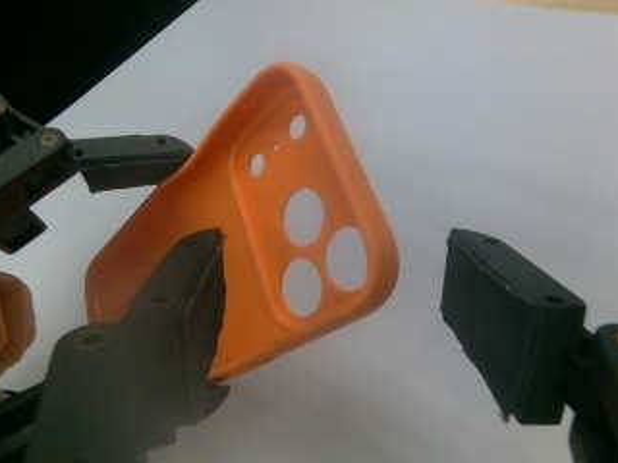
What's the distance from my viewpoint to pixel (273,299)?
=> Around 0.126 meters.
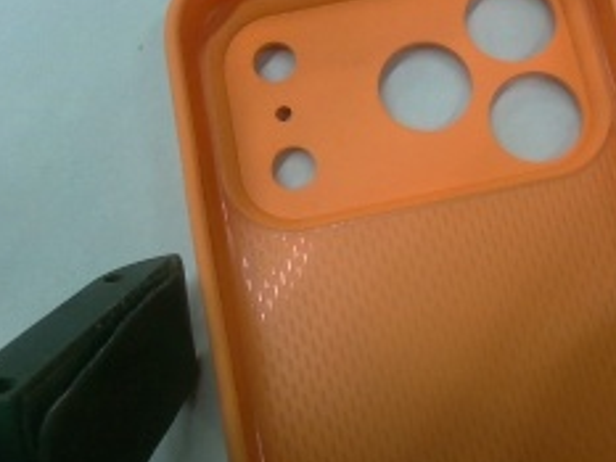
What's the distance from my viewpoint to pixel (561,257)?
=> Around 0.091 meters.
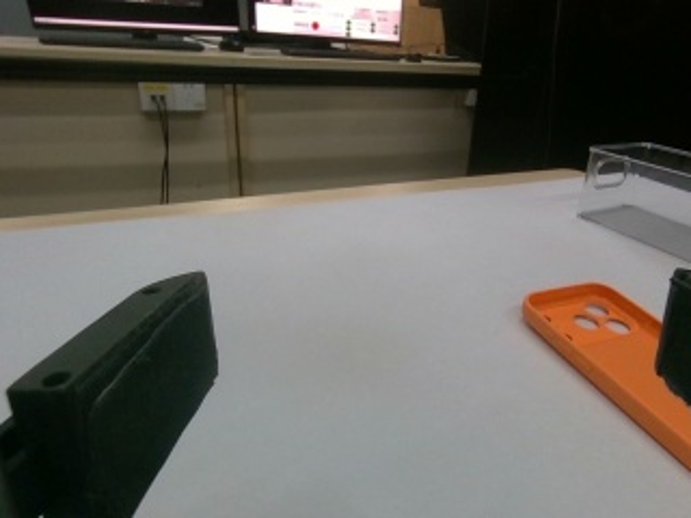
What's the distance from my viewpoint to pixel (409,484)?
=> Around 0.188 meters.
